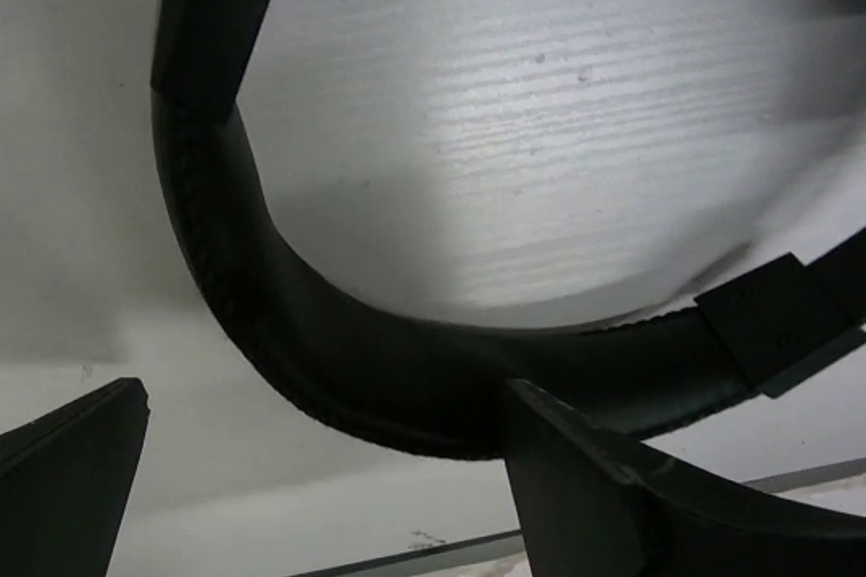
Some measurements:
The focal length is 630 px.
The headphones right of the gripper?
Yes
